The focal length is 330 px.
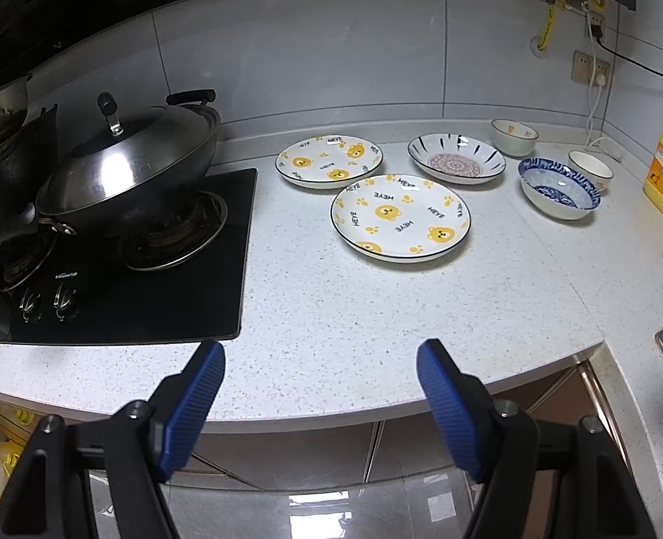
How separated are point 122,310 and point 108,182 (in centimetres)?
17.7

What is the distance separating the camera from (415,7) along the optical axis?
1.590ft

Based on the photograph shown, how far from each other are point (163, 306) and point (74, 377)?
0.546ft

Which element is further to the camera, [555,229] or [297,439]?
[555,229]

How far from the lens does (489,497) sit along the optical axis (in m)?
0.05

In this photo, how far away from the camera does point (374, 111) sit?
646 millimetres

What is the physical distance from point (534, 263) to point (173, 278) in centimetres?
51.6

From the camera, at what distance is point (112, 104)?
321 millimetres

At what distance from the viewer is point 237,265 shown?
436mm

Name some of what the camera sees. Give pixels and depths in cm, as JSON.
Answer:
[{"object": "lidded wok", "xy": [135, 168], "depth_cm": 33.2}, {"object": "whole stove", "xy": [124, 280], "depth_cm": 42.8}]

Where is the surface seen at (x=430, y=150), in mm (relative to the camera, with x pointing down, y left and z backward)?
(-253, -214, -647)

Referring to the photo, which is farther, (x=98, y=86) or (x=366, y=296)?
(x=98, y=86)

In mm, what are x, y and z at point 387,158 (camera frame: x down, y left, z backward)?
(-227, -118, -640)

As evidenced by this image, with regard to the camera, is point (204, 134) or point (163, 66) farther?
point (163, 66)

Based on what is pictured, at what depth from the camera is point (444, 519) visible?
76.8 centimetres

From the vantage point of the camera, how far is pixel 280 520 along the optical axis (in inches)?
31.53

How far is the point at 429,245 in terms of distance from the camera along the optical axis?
1.448 ft

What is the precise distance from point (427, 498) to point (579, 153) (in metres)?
1.07
